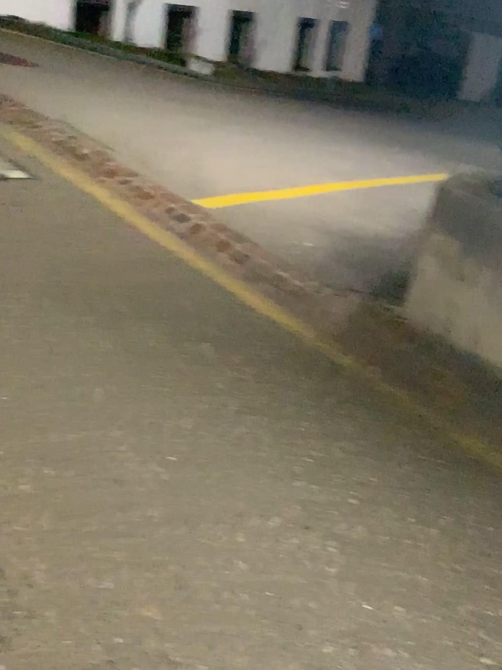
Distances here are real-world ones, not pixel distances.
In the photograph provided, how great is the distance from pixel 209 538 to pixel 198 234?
269 cm

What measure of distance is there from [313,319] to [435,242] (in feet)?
2.28

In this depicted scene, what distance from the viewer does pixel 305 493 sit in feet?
8.16

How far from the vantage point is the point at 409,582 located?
2.17m

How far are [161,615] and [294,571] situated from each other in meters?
0.42

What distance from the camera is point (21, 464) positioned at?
2.37m

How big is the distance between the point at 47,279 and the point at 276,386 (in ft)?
4.16

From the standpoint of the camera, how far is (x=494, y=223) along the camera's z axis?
3448mm

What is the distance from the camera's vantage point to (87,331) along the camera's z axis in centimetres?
328

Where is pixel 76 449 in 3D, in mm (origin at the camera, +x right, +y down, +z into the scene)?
(-548, 361, 2483)

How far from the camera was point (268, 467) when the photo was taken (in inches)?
102

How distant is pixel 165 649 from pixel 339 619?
1.53 feet

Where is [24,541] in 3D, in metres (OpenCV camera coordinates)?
(-0.59, 0.54, 2.06)

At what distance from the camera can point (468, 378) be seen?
3493 mm

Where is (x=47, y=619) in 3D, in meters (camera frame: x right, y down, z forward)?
(-0.48, 0.66, 1.82)

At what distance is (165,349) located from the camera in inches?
128

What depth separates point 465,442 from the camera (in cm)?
299

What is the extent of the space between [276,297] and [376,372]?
2.65 feet
